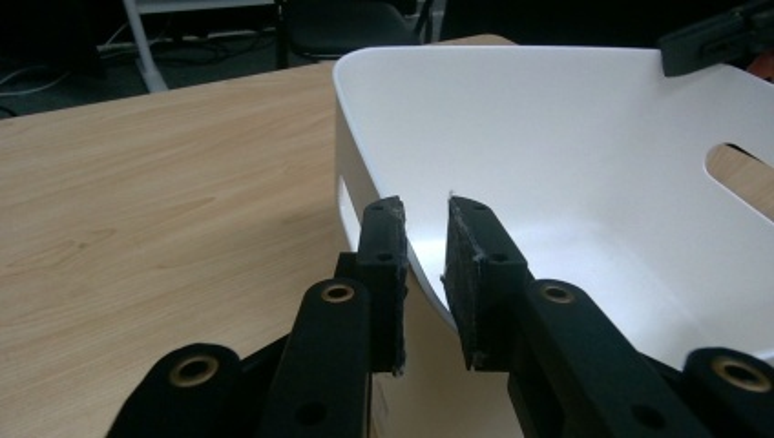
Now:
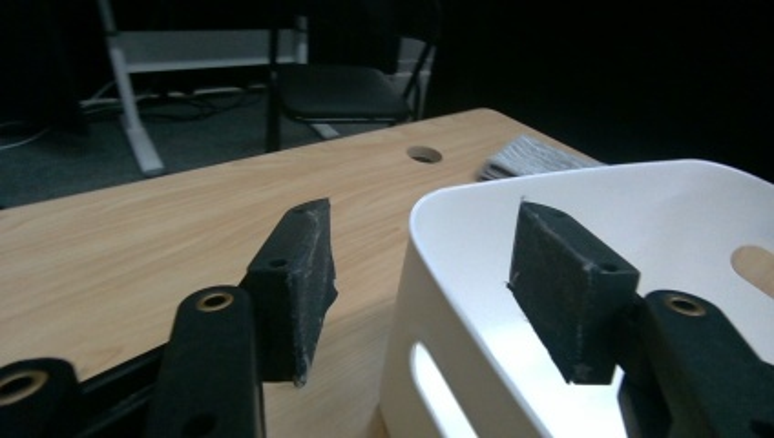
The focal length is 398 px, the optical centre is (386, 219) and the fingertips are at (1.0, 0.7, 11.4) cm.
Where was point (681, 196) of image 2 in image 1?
[655, 89]
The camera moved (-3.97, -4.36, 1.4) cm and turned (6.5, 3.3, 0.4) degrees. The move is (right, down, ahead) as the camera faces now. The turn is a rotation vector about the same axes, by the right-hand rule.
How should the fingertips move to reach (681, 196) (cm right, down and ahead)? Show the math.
In image 1: (655, 89)
Lens distortion: small
Corrected for the turn = (655, 89) rotated by (-6.5, -3.3, -0.4) degrees = (615, 139)
Disparity in x = 615 - 681 = -66 px
Pixels from centre = 615 - 386 = 229 px
Depth = (focal length * move right - pixels from centre * move ahead) / disparity = (398 * (-3.97) - 229 * 1.4) / (-66) = (-1580.06 - 320.6) / (-66) = -1900.66 / (-66) = 28.8 cm
Right of the camera ~ 21.6 cm
Down from the camera ~ -1.7 cm
Offset = (right, down, depth) - fingertips = (21.6, -1.7, 28.8) - (1.0, 0.7, 11.4) = (20.6, -2.4, 17.4) cm
Between the fingers? no
